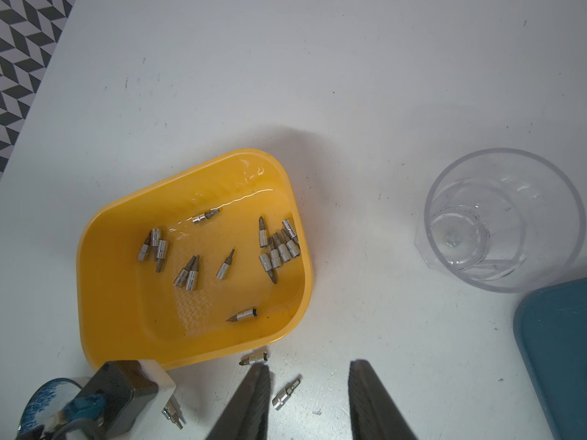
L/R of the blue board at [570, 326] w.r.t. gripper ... Right.
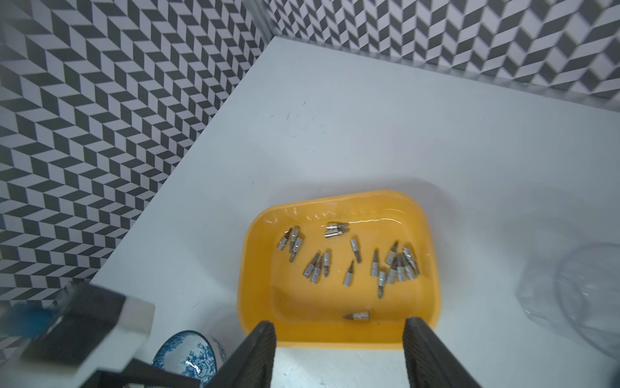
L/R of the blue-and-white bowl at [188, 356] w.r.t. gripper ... Left.
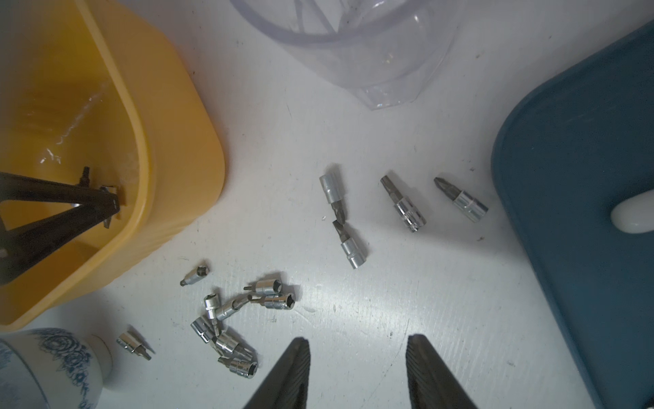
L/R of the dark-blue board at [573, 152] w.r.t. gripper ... Right.
